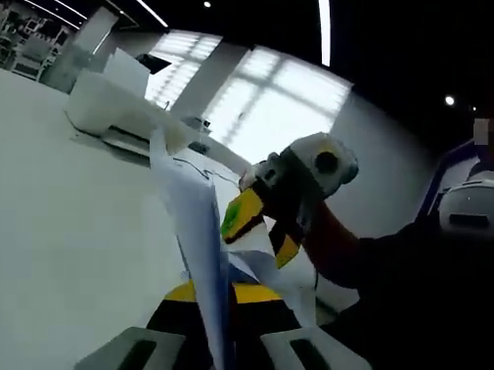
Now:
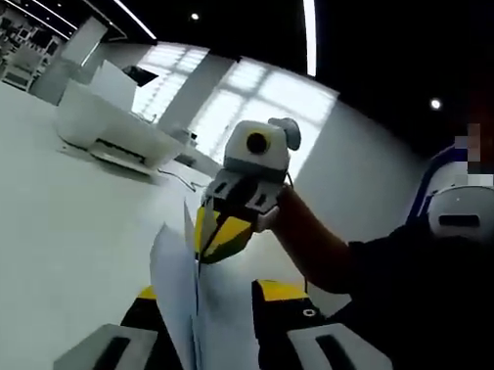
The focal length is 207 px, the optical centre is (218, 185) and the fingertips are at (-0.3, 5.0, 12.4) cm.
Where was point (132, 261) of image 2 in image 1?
[146, 249]
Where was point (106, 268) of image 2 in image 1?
[120, 257]
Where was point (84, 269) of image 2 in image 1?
[98, 258]
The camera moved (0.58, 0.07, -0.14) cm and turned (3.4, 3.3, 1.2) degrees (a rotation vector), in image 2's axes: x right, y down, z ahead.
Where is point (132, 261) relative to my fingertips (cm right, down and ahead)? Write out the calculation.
Same point in image 1: (146, 249)
Lens distortion: too large to triangulate
Depth by eye ≈ 21.9 cm
Right of the camera ≈ -10.3 cm
Down from the camera ≈ 9.1 cm
Offset = (right, down, depth) − fingertips = (-10.3, 9.1, 21.9) − (-0.3, 5.0, 12.4) = (-10.0, 4.1, 9.5) cm
Between the fingers? no
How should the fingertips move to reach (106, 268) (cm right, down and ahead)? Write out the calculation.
Same point in image 1: (120, 257)
Lens distortion: too large to triangulate
Depth by eye ≈ 17.8 cm
Right of the camera ≈ -11.6 cm
Down from the camera ≈ 8.6 cm
Offset = (right, down, depth) − fingertips = (-11.6, 8.6, 17.8) − (-0.3, 5.0, 12.4) = (-11.3, 3.6, 5.4) cm
Between the fingers? no
